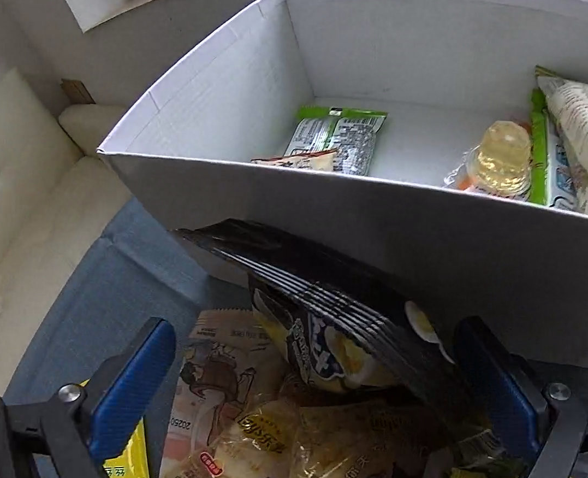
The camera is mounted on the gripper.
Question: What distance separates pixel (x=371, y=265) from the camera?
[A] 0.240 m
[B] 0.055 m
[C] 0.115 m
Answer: [C]

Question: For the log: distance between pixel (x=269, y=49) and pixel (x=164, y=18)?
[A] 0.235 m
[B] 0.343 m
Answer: [B]

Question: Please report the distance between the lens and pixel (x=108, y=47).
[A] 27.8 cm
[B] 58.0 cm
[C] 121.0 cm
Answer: [B]

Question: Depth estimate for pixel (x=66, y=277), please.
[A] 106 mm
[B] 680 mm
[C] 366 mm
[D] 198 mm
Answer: [B]

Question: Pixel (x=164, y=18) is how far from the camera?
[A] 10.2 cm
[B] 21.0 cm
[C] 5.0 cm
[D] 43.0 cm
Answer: [D]

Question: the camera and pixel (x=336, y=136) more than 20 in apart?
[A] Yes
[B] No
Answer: [B]

